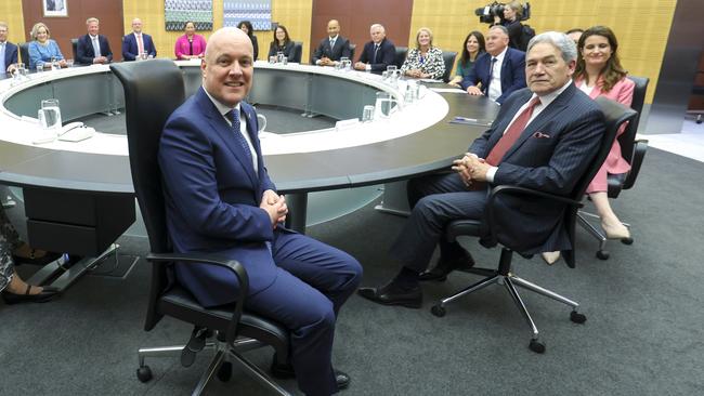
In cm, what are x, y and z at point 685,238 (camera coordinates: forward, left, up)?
(344, -230, -28)

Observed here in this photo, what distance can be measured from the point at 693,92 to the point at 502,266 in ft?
23.5

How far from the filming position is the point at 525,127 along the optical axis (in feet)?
7.45

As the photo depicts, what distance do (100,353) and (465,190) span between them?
1.79 meters

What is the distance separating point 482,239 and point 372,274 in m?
0.78

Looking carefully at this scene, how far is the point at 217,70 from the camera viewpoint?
154 centimetres

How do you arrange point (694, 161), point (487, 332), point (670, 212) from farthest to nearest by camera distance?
point (694, 161) → point (670, 212) → point (487, 332)

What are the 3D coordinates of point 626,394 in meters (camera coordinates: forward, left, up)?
(1.90, -1.04, -0.75)

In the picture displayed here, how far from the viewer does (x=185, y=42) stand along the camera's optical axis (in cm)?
764

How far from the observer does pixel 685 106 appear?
6836mm

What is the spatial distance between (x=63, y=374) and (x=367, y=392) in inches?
44.3

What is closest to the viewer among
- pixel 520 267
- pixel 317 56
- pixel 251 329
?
pixel 251 329

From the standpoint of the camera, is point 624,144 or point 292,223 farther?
point 624,144

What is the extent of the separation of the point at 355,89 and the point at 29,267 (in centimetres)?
439

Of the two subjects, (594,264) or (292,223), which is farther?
(594,264)

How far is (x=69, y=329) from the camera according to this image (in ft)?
6.97

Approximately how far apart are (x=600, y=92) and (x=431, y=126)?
42.7 inches

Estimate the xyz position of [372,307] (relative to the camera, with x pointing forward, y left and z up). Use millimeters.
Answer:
(2426, -97, -534)

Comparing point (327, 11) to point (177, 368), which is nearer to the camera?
point (177, 368)

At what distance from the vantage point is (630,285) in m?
2.79

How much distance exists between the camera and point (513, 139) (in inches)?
93.7

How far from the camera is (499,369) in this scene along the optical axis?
79.3 inches

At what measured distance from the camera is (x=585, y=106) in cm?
207
